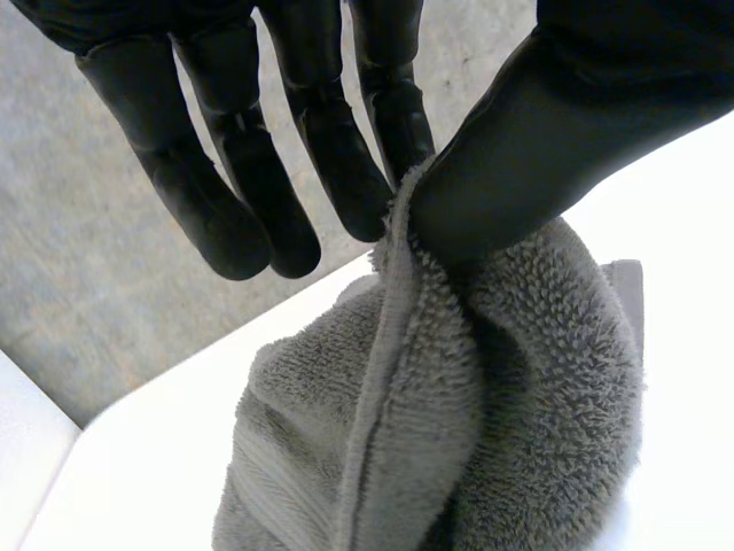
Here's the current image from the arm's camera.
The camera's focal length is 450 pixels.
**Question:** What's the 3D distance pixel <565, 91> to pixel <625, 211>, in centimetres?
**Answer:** 43.0 cm

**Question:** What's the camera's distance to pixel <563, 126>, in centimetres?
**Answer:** I'd estimate 6.5 cm.

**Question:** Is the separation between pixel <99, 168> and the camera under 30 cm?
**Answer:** No.

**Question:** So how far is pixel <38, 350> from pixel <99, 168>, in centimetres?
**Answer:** Roughly 24.7 cm in a straight line.

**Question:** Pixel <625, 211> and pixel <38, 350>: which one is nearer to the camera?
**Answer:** Pixel <625, 211> is in front.

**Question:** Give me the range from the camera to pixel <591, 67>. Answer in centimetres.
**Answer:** Its depth is about 6.1 cm.

